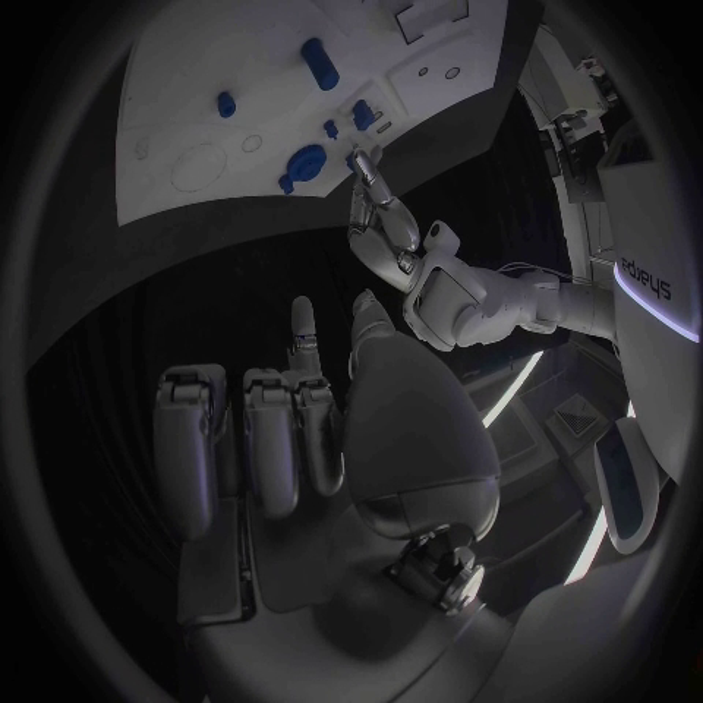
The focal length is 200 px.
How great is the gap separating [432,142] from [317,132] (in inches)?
12.54

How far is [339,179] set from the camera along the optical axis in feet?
1.149

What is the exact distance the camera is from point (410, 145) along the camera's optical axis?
32.0cm

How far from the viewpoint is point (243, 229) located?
333mm

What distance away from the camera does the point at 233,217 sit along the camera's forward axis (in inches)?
10.76

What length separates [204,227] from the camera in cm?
24.2

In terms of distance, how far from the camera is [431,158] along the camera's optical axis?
0.421 meters

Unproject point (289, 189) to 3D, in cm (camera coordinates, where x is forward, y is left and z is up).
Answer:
(25.7, 8.9, 20.0)

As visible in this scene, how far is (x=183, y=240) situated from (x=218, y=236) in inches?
2.95

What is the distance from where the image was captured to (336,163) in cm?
28.7

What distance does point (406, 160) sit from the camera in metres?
0.386

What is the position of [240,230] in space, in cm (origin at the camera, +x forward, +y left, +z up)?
(33.2, 21.3, 19.3)

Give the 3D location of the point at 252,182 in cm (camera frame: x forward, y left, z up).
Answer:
(22.0, 13.4, 19.1)

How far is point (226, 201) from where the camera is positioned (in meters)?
0.223

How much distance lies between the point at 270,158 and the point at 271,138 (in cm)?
3.5
